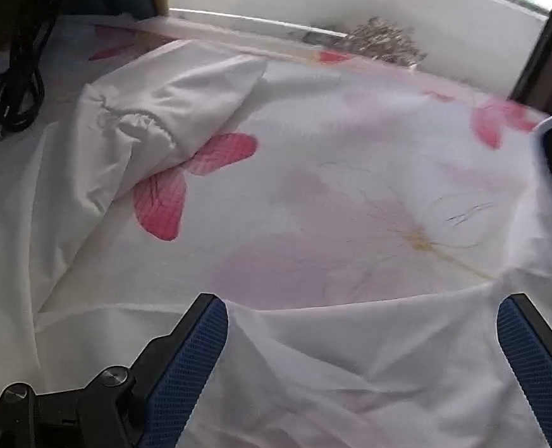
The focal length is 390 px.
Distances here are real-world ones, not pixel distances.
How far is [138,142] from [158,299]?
0.08 metres

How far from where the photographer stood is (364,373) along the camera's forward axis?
5.38 inches

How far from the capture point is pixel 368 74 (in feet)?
0.87

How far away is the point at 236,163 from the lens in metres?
0.20

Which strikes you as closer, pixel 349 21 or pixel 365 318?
pixel 365 318

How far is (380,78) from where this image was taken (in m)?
0.27

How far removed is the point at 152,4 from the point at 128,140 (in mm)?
144

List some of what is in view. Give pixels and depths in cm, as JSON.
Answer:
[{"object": "floral sheet", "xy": [342, 182], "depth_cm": 20.0}, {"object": "white hooded jacket", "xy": [367, 422], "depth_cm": 12.3}]

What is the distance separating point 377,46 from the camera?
1.32 metres

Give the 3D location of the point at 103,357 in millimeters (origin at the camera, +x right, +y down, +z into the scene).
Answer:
(-68, 51, 134)

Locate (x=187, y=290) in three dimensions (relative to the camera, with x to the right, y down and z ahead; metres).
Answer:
(-0.037, 0.027, 0.156)

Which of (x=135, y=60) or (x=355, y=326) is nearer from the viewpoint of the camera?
(x=355, y=326)

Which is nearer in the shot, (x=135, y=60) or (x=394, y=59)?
(x=135, y=60)

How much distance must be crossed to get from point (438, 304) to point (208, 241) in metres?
0.10

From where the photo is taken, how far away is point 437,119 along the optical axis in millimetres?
244

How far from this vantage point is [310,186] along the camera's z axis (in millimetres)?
196

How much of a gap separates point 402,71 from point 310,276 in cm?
19.9

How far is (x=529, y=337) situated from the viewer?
0.267ft
